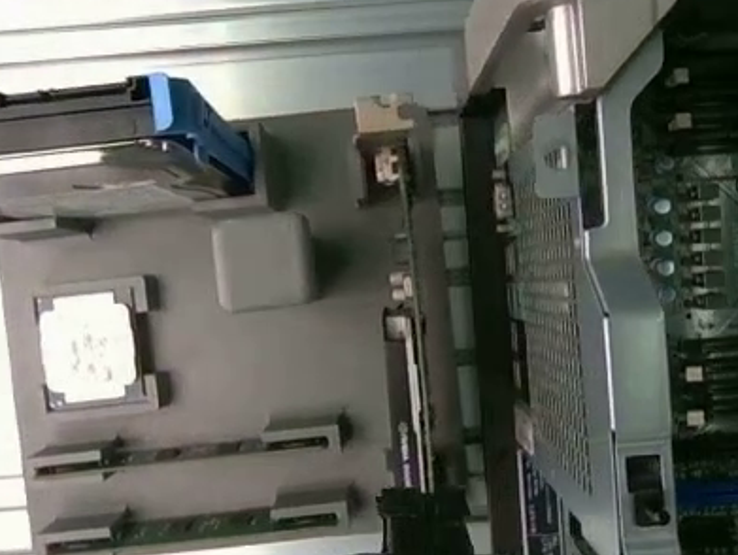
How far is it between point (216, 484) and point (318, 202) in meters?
0.14

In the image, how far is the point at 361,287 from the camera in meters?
0.36

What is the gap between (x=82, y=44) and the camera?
1.219 feet

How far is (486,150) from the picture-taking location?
1.154ft

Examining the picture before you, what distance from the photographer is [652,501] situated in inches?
7.98

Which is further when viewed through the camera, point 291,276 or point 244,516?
point 244,516

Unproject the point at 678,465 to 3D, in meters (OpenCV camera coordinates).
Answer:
(0.149, 0.090, 0.351)

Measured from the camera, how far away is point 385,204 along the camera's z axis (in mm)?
354

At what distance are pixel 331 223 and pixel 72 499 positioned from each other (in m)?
0.18

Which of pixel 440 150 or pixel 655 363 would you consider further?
pixel 440 150

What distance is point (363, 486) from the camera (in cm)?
35.9

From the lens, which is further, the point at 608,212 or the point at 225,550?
the point at 225,550

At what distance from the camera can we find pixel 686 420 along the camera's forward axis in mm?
346

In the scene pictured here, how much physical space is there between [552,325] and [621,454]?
7.0 centimetres

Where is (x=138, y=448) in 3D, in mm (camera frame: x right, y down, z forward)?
(-112, 83, 363)

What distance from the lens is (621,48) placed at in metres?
0.20

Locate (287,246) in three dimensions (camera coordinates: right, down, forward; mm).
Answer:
(-24, -9, 227)

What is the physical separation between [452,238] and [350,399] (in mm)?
93

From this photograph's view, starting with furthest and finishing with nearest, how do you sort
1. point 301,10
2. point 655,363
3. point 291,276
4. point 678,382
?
point 301,10 → point 678,382 → point 291,276 → point 655,363

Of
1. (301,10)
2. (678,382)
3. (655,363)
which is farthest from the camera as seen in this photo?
(301,10)

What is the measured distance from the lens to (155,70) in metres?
0.37

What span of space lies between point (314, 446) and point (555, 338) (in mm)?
136

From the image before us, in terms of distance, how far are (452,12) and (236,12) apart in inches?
4.20
